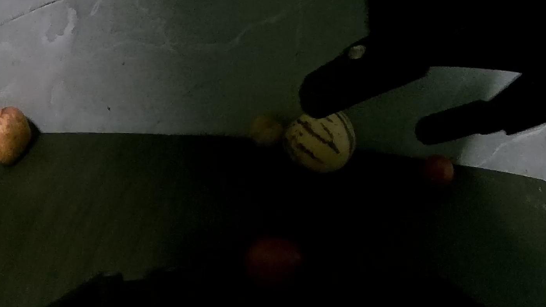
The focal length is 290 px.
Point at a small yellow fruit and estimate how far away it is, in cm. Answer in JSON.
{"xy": [266, 129], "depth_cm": 21.7}
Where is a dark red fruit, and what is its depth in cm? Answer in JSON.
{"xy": [274, 260], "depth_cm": 13.8}
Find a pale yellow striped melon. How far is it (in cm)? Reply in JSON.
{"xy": [320, 143], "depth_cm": 18.6}
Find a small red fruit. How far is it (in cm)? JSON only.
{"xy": [439, 169], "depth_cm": 19.6}
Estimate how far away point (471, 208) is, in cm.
19.2
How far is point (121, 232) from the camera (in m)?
0.176
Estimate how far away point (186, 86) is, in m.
0.217
